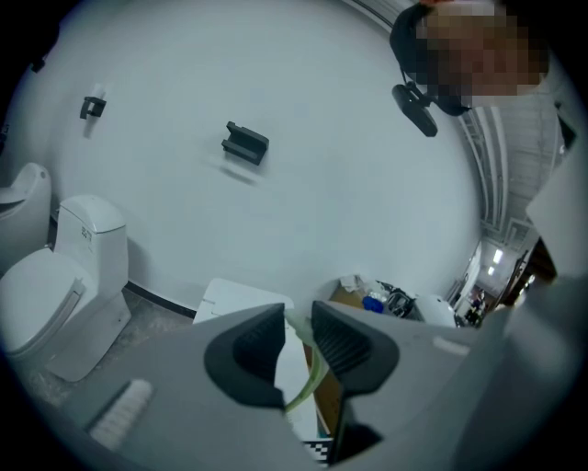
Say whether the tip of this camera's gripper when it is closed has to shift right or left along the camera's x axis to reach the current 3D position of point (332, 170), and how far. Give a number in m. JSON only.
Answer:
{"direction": "right", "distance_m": 0.157}

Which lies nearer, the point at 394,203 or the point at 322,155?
the point at 322,155

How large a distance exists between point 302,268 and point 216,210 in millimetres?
545

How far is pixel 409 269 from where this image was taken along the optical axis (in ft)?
3.340

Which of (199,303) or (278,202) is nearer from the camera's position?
(278,202)

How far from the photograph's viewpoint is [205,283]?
0.685 meters

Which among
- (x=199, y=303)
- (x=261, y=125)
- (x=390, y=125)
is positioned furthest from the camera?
(x=199, y=303)

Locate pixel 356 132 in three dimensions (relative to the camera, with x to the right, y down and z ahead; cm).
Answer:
(29.5, -52.2, 58.1)

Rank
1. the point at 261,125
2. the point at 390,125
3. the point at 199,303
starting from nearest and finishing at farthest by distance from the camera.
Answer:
the point at 261,125 < the point at 390,125 < the point at 199,303

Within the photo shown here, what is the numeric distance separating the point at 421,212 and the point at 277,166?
3.517 feet

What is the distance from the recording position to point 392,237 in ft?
2.772

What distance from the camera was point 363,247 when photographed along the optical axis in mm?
817

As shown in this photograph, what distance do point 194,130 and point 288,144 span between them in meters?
0.434

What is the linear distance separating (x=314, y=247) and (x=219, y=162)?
2.065 ft

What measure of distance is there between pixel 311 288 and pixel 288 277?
18.7 centimetres

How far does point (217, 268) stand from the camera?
0.670m

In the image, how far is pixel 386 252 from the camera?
875 millimetres

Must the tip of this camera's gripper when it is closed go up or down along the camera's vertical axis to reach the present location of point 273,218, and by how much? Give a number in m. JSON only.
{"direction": "up", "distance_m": 0.133}

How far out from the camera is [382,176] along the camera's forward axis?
0.686 meters

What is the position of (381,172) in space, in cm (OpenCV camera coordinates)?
(47.6, -35.7, 67.7)

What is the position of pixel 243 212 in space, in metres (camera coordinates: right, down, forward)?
(-0.251, -0.107, 0.611)

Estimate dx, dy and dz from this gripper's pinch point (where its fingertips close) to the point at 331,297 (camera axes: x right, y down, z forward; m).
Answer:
(0.225, 0.389, 0.803)

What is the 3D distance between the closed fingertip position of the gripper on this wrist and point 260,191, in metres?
0.576

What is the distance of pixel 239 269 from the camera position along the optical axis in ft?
2.293

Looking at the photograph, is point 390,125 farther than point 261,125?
Yes

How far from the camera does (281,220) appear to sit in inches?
26.00

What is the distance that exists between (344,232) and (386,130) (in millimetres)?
655
